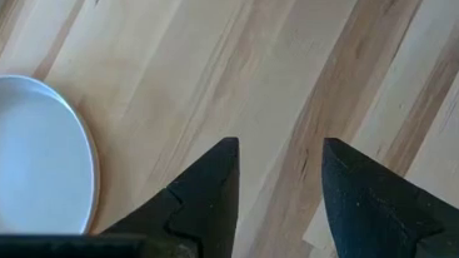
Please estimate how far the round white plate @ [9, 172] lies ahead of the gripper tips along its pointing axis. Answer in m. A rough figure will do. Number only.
0.22
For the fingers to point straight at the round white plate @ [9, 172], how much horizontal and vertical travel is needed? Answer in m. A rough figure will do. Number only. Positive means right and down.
-0.23, +0.14
